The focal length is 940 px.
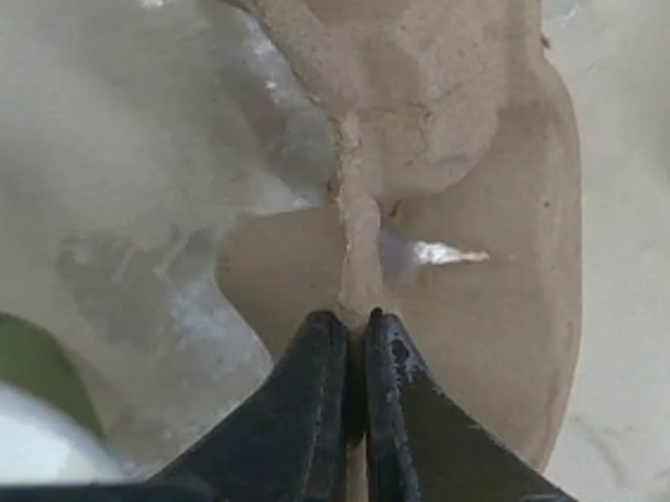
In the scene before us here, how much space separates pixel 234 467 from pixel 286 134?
18.9 cm

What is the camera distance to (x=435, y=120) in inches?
6.48

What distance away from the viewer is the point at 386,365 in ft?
0.39

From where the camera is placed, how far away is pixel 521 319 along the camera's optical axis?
22.4cm

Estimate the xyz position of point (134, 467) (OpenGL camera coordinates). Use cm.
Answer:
(-5.7, -6.2, -27.1)

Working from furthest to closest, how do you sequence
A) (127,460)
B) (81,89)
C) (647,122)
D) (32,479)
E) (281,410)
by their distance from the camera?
(647,122) → (127,460) → (81,89) → (32,479) → (281,410)

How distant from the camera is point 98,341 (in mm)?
262

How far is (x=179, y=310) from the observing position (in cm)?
26.7

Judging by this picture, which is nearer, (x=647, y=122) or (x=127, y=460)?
(x=127, y=460)

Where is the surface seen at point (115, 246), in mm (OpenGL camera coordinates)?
(-60, 1, -259)

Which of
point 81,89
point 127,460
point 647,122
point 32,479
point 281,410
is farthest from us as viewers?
point 647,122

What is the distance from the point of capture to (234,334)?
0.27 metres

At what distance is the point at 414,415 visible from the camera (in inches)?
3.90

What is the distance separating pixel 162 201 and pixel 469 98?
0.382 feet

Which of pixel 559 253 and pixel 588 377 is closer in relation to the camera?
pixel 559 253

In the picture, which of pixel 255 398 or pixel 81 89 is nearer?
pixel 255 398

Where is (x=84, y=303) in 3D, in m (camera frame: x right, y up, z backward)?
(-0.069, -0.014, -0.259)

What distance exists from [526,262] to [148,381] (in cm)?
11.4

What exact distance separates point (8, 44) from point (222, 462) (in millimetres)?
187

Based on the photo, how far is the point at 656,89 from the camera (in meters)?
0.30

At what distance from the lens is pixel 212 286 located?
0.27 meters

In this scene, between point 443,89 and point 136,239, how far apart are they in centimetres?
12.4
